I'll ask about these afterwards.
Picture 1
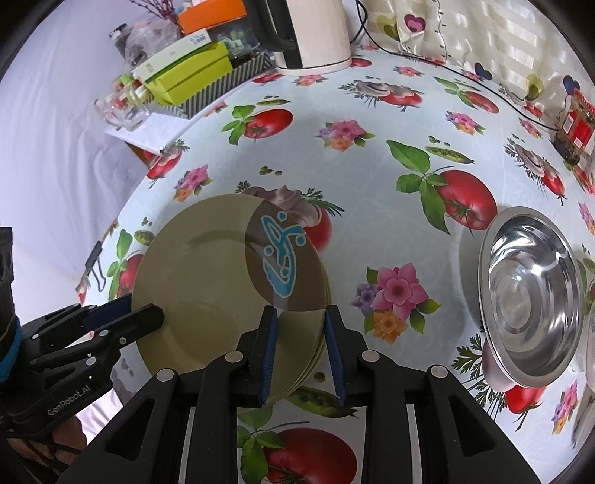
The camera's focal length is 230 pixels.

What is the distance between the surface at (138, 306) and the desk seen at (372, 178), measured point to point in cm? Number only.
22.4

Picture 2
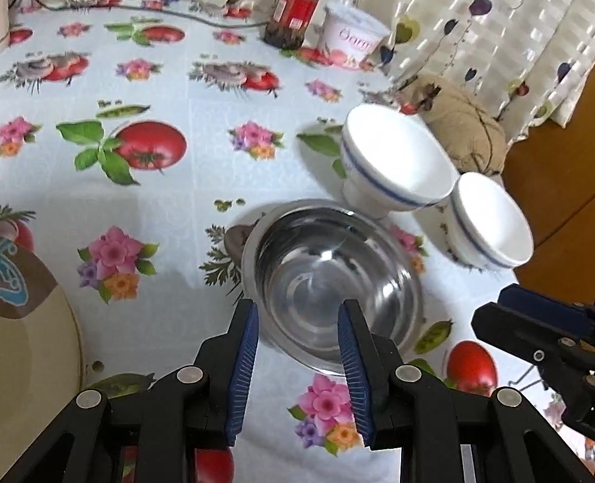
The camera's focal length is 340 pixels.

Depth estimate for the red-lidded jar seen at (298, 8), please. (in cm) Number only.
41.1

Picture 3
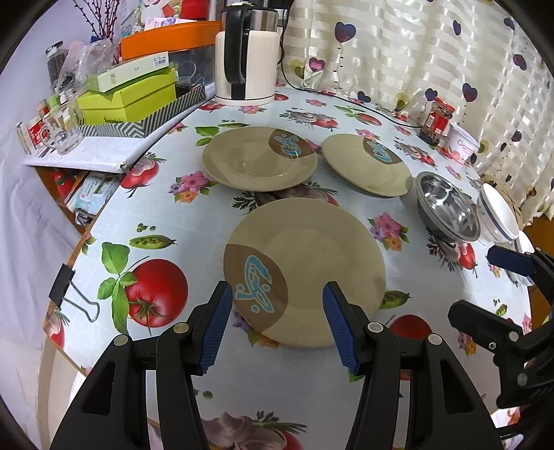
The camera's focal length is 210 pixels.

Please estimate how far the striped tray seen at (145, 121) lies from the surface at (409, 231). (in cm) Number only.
45.4

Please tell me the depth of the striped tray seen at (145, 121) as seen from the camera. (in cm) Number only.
29.3

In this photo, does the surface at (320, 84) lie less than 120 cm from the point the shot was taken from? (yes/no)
Yes

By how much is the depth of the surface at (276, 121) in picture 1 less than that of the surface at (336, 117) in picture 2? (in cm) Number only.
14.5

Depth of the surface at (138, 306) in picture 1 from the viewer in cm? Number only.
14.6

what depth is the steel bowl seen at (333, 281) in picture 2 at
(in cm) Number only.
26.0

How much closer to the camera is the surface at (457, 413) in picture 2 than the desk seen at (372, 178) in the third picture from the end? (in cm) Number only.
12.0

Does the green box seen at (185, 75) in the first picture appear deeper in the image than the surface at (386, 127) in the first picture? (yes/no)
Yes

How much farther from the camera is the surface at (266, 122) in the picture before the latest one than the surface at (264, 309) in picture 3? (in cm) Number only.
18.5

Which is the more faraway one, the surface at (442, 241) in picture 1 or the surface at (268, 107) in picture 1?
surface at (268, 107) in picture 1

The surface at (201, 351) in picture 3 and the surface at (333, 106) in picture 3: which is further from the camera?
surface at (333, 106) in picture 3

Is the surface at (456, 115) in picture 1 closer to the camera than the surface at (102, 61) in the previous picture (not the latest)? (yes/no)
Yes

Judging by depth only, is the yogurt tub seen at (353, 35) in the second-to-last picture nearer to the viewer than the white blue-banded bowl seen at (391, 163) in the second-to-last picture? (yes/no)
No

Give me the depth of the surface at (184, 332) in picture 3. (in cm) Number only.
7.3

